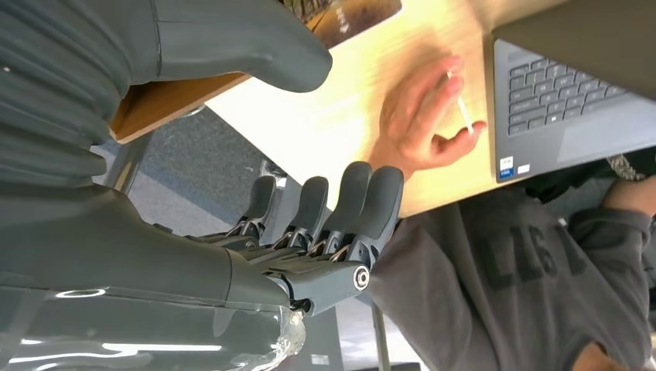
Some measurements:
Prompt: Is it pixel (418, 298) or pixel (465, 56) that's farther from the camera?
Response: Pixel (418, 298)

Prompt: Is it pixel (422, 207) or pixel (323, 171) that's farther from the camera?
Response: Pixel (422, 207)

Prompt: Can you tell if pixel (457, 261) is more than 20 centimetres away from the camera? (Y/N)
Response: Y

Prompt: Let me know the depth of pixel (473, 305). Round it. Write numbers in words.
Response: Fifty-four centimetres

